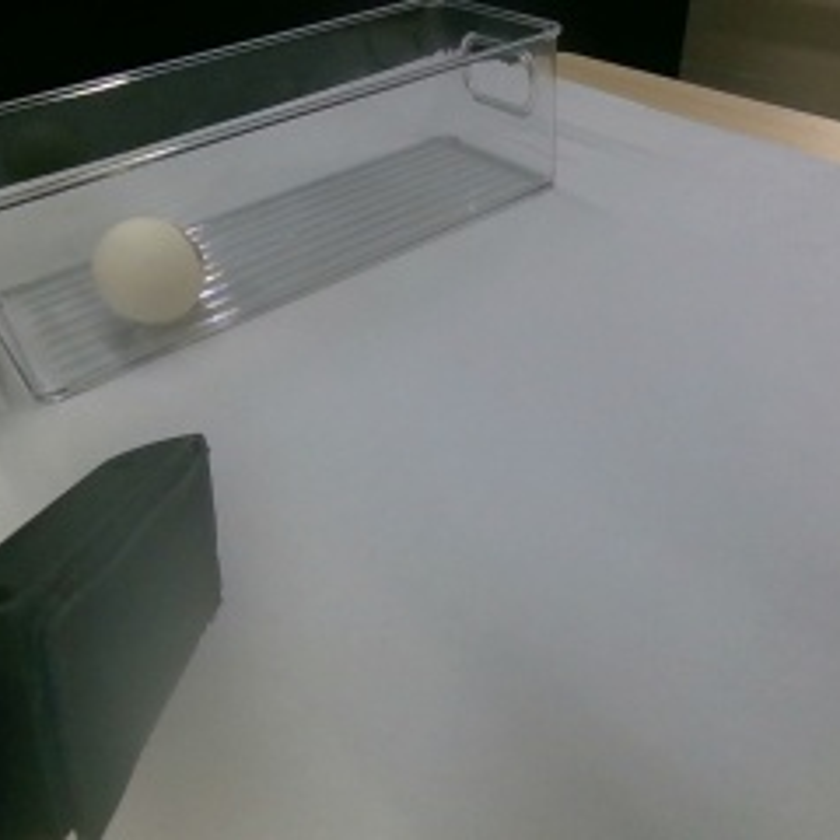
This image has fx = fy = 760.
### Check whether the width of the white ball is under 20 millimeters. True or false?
false

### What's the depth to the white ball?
269 millimeters

